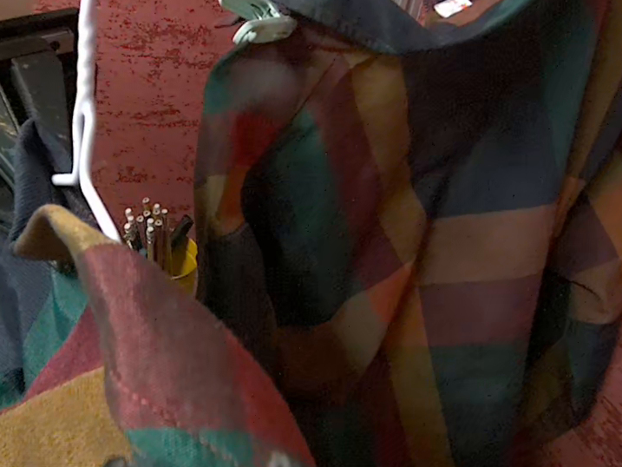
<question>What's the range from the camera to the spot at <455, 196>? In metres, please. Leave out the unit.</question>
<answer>0.483</answer>
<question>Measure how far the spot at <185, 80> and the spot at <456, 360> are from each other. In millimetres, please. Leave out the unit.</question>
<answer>452</answer>
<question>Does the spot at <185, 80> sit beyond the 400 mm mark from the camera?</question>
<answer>yes</answer>
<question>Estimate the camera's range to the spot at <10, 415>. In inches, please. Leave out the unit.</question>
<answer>6.9</answer>
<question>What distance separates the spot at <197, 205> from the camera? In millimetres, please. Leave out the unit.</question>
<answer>352</answer>
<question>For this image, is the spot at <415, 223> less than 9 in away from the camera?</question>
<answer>no</answer>
